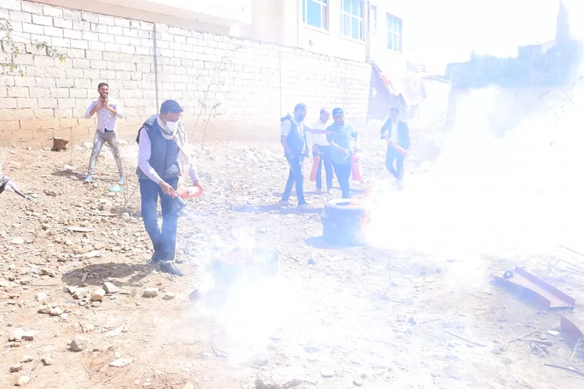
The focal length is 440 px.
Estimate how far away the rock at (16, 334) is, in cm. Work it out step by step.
Opposite edges: (9, 333), (25, 333)
Physical size ≈ 11.8 cm
Size in the image = 25 - 9 = 16 px
Distance from the camera = focal length * physical size / size in the image = 440 * 11.8 / 16 = 324.5 cm
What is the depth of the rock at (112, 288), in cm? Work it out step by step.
Opposite edges: (102, 288), (119, 288)
Physical size ≈ 15.7 cm
Size in the image = 119 - 102 = 17 px
Distance from the camera = focal length * physical size / size in the image = 440 * 15.7 / 17 = 406.4 cm
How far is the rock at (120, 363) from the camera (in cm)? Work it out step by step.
Opposite edges: (110, 362), (131, 362)
Physical size ≈ 14.6 cm
Size in the image = 131 - 110 = 21 px
Distance from the camera = focal length * physical size / size in the image = 440 * 14.6 / 21 = 305.9 cm
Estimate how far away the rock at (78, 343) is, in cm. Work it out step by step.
Opposite edges: (69, 343), (88, 343)
Physical size ≈ 13.3 cm
Size in the image = 88 - 69 = 19 px
Distance from the camera = focal length * physical size / size in the image = 440 * 13.3 / 19 = 308.0 cm
